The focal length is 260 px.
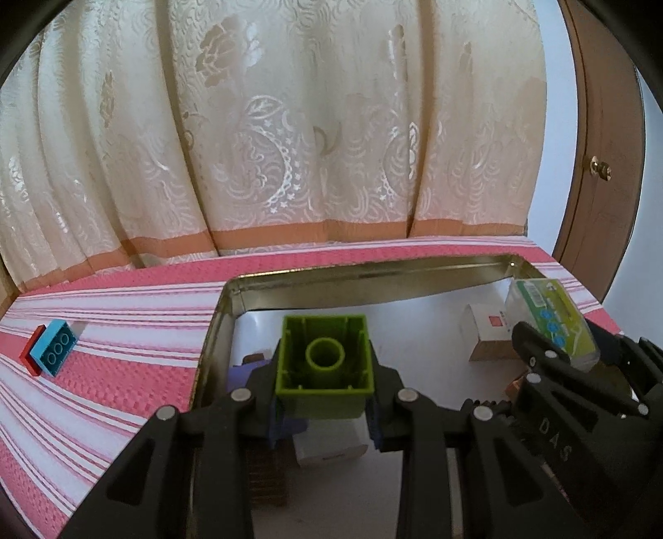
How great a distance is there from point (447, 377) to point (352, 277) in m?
0.110

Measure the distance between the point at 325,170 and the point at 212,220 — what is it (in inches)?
6.29

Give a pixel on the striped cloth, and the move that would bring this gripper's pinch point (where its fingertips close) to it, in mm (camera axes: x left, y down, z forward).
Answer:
(124,314), offset (236, 3, 100)

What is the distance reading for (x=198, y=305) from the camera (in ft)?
0.799

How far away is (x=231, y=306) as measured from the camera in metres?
0.188

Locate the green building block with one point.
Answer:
(324, 365)

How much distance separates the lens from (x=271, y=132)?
23.8 centimetres

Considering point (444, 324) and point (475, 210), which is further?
point (475, 210)

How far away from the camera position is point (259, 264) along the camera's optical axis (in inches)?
11.91

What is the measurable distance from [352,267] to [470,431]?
15.9cm

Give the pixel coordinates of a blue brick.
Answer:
(56,348)

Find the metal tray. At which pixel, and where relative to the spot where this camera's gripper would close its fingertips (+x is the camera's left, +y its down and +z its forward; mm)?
(373, 276), offset (-41, -41, 80)

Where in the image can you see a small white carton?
[484,336]

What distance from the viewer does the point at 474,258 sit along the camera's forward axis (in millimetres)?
216

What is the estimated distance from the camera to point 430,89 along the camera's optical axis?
21.0 centimetres

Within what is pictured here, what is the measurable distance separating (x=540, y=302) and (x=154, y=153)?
1.280 ft

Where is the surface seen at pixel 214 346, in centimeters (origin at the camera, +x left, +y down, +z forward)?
(6.8, 3.9, 14.3)

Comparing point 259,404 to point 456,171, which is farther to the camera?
point 456,171

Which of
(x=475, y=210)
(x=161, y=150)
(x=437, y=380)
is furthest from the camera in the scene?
(x=475, y=210)

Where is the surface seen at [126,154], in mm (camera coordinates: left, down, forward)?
(253, -164, 217)

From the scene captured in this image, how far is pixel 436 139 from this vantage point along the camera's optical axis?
0.246m

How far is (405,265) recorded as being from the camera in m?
0.210
